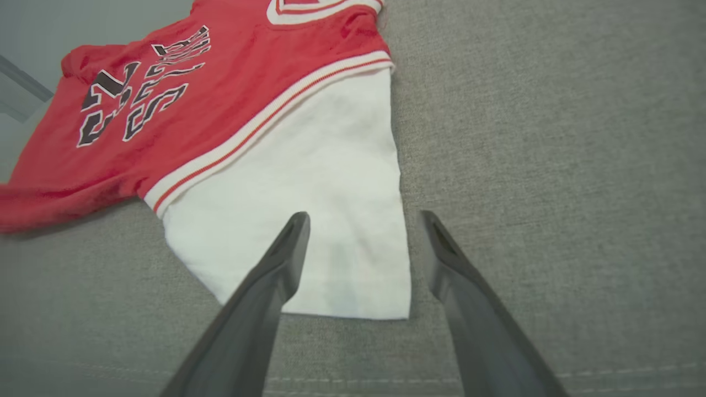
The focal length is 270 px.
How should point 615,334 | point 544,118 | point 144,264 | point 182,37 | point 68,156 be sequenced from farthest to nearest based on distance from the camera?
point 182,37 → point 68,156 → point 144,264 → point 544,118 → point 615,334

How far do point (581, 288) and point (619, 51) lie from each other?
0.11 meters

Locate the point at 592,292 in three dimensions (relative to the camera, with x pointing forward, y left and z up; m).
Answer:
(0.091, -0.084, -0.034)

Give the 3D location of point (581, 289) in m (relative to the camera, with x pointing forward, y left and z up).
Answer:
(0.093, -0.081, -0.033)

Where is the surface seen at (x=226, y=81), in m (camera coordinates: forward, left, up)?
(0.191, 0.089, 0.082)

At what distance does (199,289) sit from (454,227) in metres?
0.14

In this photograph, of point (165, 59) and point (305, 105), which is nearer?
point (305, 105)

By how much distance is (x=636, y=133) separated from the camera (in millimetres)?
100

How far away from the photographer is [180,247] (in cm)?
14.0

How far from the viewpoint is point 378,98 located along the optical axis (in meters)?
0.13

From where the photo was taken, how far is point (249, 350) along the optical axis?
0.203 feet

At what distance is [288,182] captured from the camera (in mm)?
139

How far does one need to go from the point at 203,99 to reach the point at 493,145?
0.18 m

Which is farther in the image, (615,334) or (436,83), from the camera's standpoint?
(436,83)

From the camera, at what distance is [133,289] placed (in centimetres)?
16.5

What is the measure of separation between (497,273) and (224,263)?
12.1cm

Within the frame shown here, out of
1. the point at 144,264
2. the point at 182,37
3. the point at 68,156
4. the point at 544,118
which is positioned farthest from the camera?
the point at 182,37

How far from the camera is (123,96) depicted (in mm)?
241

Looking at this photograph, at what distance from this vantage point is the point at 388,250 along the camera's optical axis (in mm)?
115

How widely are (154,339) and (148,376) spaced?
0.02 m

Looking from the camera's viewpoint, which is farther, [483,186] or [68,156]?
[68,156]

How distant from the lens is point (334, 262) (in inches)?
4.70

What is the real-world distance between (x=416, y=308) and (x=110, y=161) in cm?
23.6
